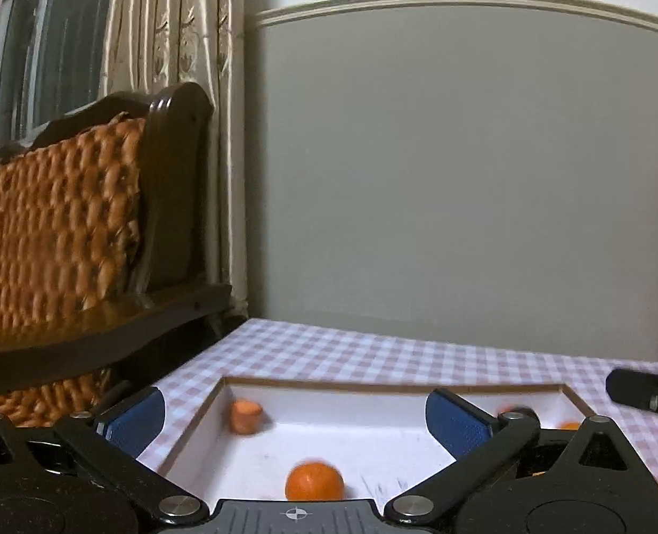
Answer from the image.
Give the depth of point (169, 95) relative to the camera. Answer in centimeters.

approx. 53.5 cm

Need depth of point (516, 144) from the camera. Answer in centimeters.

approx. 53.3 cm

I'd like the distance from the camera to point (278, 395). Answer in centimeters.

approx. 34.0 cm

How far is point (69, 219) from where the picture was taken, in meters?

approx. 0.567 m

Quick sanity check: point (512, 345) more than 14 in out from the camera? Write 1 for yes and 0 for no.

1

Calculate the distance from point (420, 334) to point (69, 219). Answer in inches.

approx. 24.4 in

